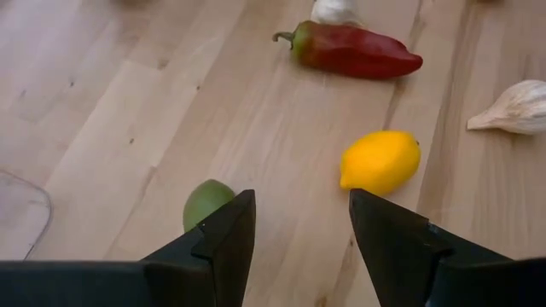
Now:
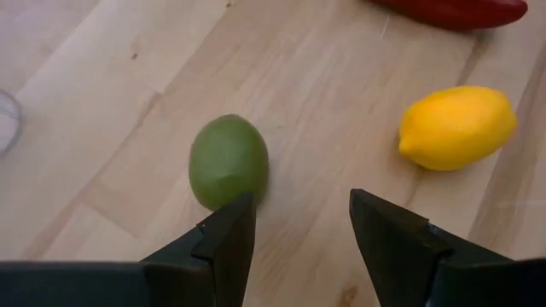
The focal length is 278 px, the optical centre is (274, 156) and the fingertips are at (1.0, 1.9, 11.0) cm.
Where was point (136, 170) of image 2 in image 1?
[144, 232]
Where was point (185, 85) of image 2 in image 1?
[173, 158]
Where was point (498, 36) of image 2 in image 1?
[412, 78]
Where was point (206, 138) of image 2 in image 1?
[195, 202]
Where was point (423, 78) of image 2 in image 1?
[358, 122]
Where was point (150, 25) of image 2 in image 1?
[140, 113]
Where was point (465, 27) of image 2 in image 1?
[384, 77]
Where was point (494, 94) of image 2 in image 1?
[399, 136]
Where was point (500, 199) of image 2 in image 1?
[430, 207]
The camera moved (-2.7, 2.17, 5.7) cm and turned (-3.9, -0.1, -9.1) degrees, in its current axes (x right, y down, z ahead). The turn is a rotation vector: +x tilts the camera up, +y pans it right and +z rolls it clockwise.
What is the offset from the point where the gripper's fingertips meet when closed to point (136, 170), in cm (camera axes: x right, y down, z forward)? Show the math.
Same point in image 1: (144, 232)
Lens distortion: small
Corrected for the turn = (144, 232) rotated by (3.9, 0.1, 9.1) degrees = (138, 191)
Parallax in y = 191 - 170 = 21 px
Pixels from centre = 191 - 156 = 35 px
Depth = (focal length * move down - pixels from centre * move ahead) / parallax = (278 * 2.17 - 35 * 5.7) / 21 = (603.26 - 199.5) / 21 = 403.76 / 21 = 19.2 cm
Right of the camera ~ -9.7 cm
Down from the camera ~ 1.0 cm
Offset = (right, down, depth) - fingertips = (-9.7, 1.0, 19.2) - (1.0, 1.9, 11.0) = (-10.7, -0.9, 8.2) cm
Between the fingers? no
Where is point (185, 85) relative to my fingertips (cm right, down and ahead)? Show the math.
Same point in image 1: (173, 158)
Lens distortion: small
Corrected for the turn = (173, 158) rotated by (3.9, 0.1, 9.1) degrees = (176, 123)
Parallax in y = 123 - 85 = 38 px
Pixels from centre = 123 - 156 = -33 px
Depth = (focal length * move down - pixels from centre * move ahead) / parallax = (278 * 2.17 - (-33) * 5.7) / 38 = (603.26 - (-188.1)) / 38 = 791.36 / 38 = 20.8 cm
Right of the camera = (x - centre x) * depth / focal length = (185 - 274) * 20.8 / 278 = -6.7 cm
Down from the camera = (y - centre y) * depth / focal length = (85 - 156) * 20.8 / 278 = -5.3 cm
Offset = (right, down, depth) - fingertips = (-6.7, -5.3, 20.8) - (1.0, 1.9, 11.0) = (-7.7, -7.2, 9.8) cm
Between the fingers? no
